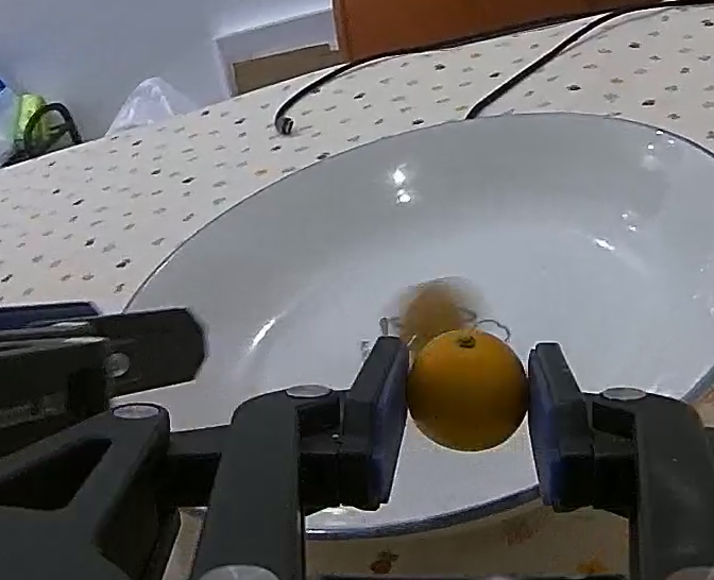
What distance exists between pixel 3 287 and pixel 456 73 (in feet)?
0.999

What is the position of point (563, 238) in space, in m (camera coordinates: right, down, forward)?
(0.073, -0.018, 0.276)

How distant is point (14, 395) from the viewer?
11.5 cm

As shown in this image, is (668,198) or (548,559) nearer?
(548,559)

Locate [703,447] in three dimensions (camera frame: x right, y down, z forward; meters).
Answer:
(0.038, 0.019, 0.083)

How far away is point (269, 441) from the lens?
89 mm

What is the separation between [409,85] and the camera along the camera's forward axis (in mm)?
492

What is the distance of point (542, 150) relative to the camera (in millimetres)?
292

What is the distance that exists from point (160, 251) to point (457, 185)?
0.165m

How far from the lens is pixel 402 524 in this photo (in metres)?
0.154

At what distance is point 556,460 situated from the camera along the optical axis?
9.7 cm

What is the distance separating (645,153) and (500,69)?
0.231 meters

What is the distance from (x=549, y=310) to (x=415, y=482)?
80 millimetres

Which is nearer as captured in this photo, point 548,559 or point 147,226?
point 548,559

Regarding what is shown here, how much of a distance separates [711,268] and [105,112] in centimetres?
192.8

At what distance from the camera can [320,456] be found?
0.098 m

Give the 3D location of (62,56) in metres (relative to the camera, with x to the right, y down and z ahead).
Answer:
(-0.766, -0.562, 1.870)

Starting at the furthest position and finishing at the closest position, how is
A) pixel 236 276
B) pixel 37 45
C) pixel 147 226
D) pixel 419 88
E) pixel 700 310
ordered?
pixel 37 45
pixel 419 88
pixel 147 226
pixel 236 276
pixel 700 310

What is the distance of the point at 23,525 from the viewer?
68 mm

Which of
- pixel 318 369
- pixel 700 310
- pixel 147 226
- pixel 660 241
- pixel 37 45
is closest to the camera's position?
pixel 700 310

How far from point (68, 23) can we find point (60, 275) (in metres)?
1.646

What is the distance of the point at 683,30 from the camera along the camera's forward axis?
1.440 ft

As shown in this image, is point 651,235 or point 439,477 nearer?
point 439,477
